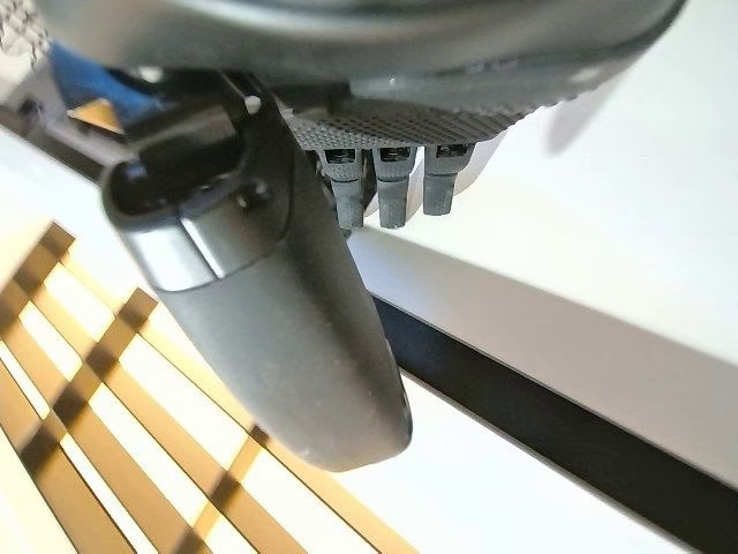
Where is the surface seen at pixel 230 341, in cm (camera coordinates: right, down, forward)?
(-2.5, 1.0, 6.3)

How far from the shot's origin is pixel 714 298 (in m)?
0.152

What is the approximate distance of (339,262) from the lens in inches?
2.76

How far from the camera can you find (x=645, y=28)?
46 mm

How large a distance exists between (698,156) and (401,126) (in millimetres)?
200

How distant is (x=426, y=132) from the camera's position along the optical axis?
0.249 ft

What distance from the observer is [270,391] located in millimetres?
71

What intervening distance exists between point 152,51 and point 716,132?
260mm

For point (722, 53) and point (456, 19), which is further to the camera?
point (722, 53)

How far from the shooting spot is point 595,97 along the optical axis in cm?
21.0

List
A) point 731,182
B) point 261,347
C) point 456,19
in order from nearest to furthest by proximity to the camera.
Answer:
point 456,19
point 261,347
point 731,182

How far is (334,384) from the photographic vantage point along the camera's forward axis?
0.075 meters

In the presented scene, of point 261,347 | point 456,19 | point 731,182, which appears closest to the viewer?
point 456,19

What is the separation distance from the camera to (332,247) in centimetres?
6.8

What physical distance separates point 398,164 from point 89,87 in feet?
0.342

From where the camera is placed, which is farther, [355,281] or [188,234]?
[355,281]

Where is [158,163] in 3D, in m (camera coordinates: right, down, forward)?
(-0.030, -0.018, 0.051)

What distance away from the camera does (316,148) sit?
0.091 metres

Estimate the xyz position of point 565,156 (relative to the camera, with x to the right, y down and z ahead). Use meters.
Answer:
(0.113, -0.075, 0.199)

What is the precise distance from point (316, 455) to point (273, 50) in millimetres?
84

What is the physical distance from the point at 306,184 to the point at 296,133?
0.021 m
